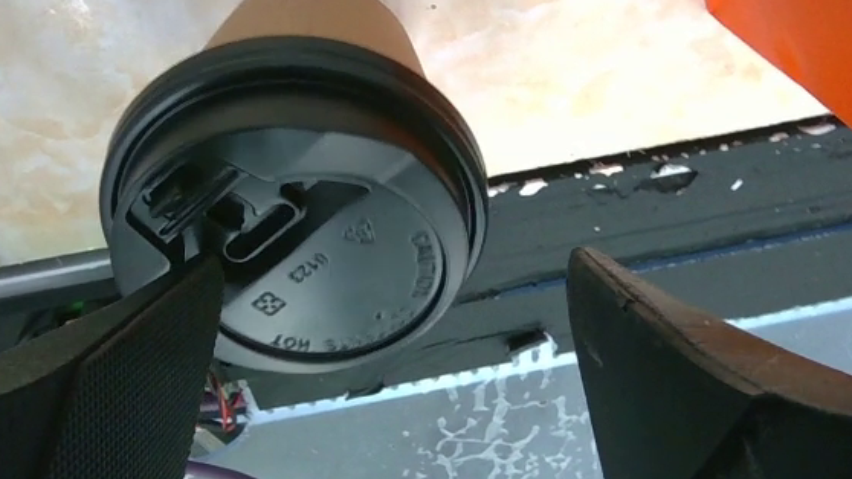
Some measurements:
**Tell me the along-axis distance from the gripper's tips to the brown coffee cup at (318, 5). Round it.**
Approximately 6 cm.

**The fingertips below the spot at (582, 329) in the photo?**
No.

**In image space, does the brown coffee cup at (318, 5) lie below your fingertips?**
No.

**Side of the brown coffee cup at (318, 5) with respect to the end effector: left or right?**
Left.

